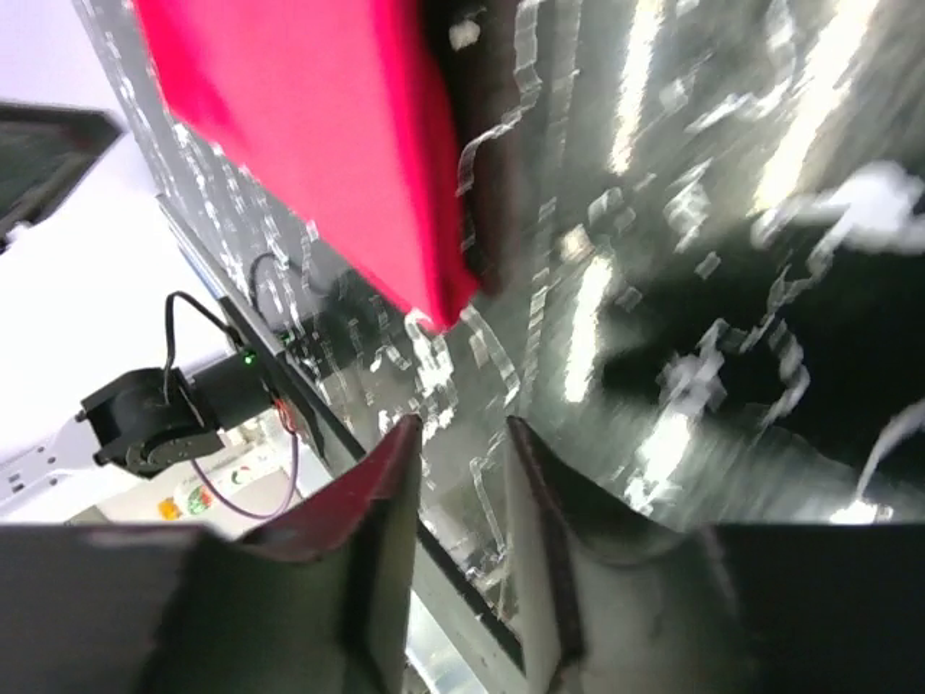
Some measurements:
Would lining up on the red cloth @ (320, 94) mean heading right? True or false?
False.
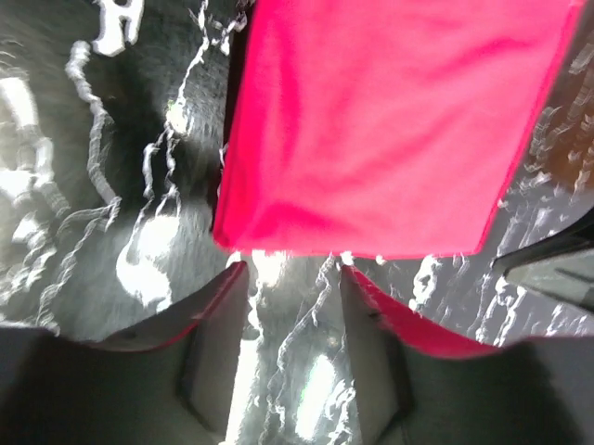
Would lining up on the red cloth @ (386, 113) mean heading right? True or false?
True.
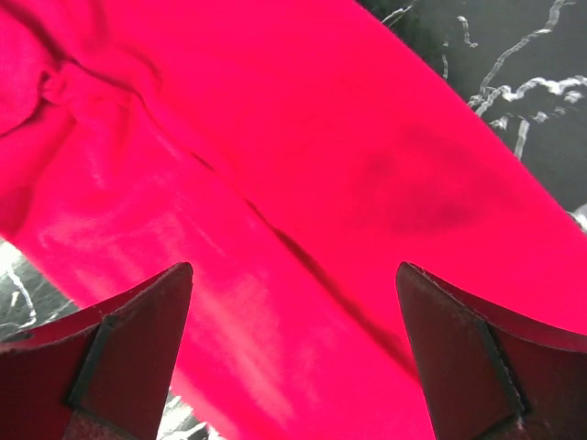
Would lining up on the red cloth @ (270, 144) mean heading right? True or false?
False.
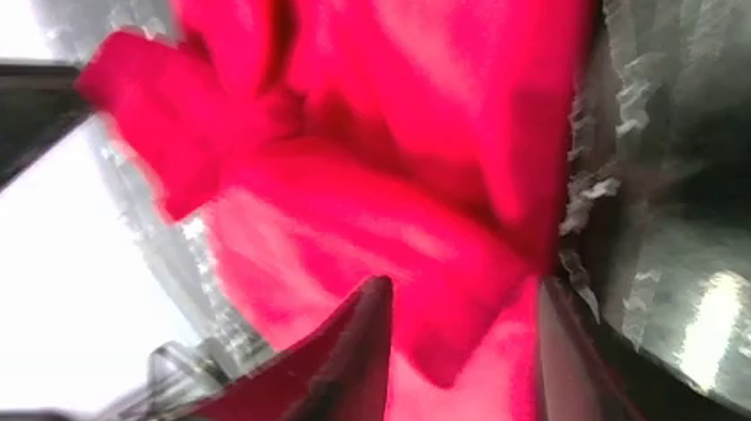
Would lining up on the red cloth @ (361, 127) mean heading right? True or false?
False.
